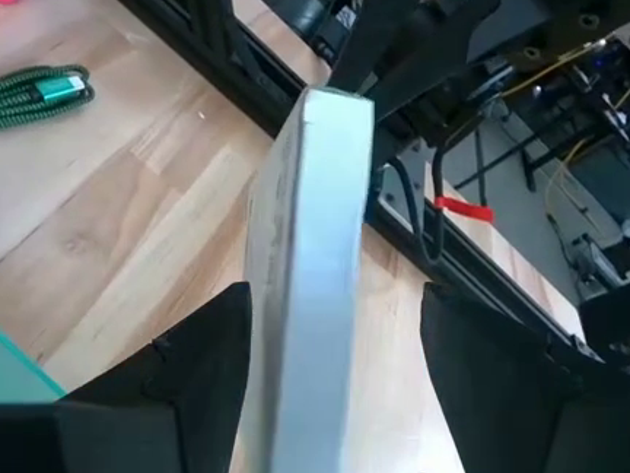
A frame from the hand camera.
3D dist point x=155, y=286 to point x=549, y=254 = 3.691 m
camera distance difference point x=384, y=372 vs point x=155, y=286 = 0.083 m
spatial distance point x=384, y=372 to point x=500, y=432 = 0.249 m
point x=549, y=254/point x=200, y=35 farther from lens = point x=549, y=254
